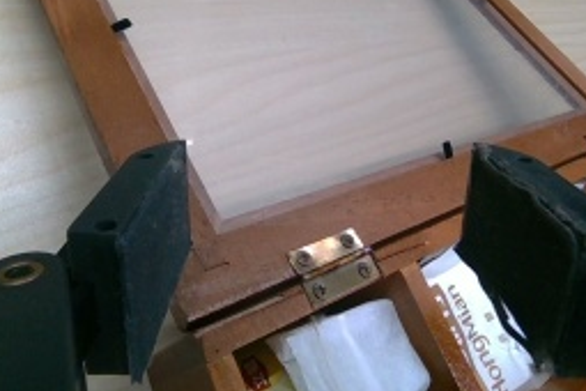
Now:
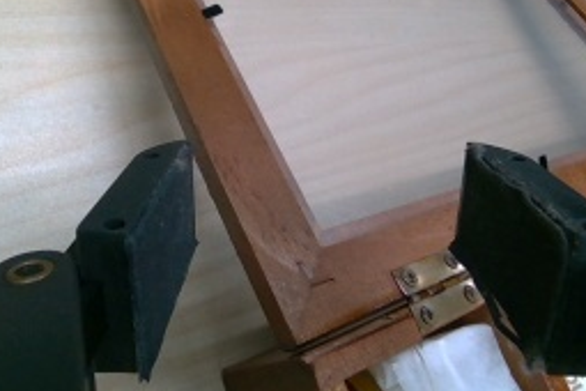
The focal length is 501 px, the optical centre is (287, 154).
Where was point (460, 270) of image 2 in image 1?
[356, 249]
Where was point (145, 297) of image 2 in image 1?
on the gripper
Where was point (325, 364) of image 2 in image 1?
[213, 339]
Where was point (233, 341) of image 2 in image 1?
hidden
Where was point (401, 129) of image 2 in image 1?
[325, 127]
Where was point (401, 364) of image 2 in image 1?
[296, 338]
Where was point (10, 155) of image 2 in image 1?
out of view
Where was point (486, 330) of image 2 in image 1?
[387, 304]
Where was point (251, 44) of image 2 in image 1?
[174, 55]
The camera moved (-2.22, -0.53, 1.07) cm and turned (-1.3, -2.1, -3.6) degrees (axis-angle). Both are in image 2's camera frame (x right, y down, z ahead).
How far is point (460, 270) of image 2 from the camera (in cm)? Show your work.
In image 1: (356, 249)
Lens distortion: small
With the camera's turn undone = (356, 249) rotated by (1.3, 2.1, 3.6) degrees = (369, 242)
Disparity in x = 369 − 460 = -91 px
Pixels from centre = 369 − 287 = 82 px
Depth = (focal length × move right − pixels from centre × move ahead) ÷ disparity = (501 × (-2.22) − 82 × 1.07) ÷ (-91) = (-1112.22 − 87.74) ÷ (-91) = -1199.96 ÷ (-91) = 13.2 cm
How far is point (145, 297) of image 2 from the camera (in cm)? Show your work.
In image 1: it moves with the camera, so can't triangulate
Estimated depth ≈ 7.4 cm
